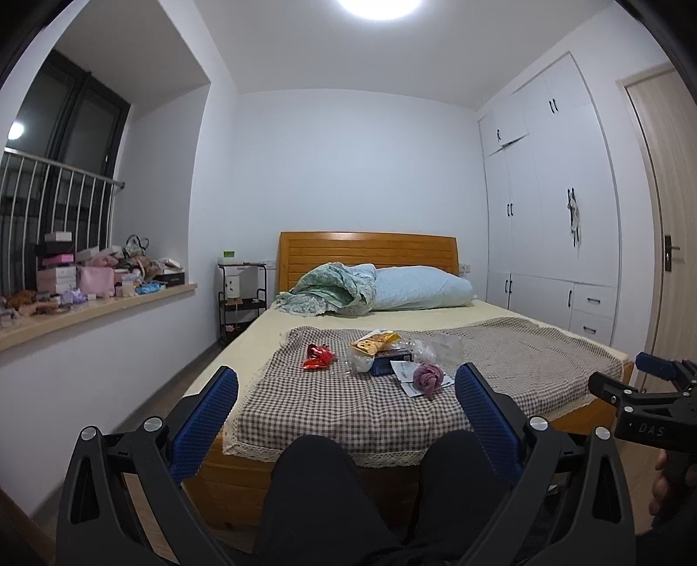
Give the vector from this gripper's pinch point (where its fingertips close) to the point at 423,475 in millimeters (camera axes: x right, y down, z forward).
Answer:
(143, 300, 266)

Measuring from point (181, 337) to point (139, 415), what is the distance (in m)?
0.68

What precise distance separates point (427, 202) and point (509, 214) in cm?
87.0

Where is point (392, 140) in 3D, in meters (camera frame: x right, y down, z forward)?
(0.498, -1.600, 2.476)

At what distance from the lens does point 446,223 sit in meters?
2.63

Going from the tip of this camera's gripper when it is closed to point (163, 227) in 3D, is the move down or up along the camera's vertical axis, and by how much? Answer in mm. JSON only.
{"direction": "up", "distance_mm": 518}

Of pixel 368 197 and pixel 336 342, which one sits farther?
pixel 368 197

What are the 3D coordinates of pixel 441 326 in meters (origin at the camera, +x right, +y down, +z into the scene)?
(0.527, 0.184, 1.403)

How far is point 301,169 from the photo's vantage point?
241.5cm

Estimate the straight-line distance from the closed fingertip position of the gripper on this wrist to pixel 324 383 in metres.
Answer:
0.62

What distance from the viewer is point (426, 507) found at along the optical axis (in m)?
0.31

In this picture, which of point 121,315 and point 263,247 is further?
point 263,247

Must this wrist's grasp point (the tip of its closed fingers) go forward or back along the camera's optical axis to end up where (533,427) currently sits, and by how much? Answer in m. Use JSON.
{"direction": "back", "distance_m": 0.057}

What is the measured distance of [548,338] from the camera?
1.03 m

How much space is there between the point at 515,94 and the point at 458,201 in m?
1.41

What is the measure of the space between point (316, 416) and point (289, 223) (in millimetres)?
2180

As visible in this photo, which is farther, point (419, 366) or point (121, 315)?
point (121, 315)

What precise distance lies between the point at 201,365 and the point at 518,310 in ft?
9.12

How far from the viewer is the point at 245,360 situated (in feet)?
2.82

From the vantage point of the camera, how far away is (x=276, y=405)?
22.92 inches

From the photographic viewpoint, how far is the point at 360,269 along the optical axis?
5.971 feet

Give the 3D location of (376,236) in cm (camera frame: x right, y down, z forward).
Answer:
(29.3, -53.4, 251.7)

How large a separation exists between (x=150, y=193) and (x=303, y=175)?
1.44 metres

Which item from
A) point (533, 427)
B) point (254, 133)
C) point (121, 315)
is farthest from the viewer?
point (254, 133)

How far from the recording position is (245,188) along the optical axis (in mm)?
2364

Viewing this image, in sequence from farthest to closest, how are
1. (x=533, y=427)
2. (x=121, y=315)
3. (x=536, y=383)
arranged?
1. (x=121, y=315)
2. (x=536, y=383)
3. (x=533, y=427)

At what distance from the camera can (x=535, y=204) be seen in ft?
6.01
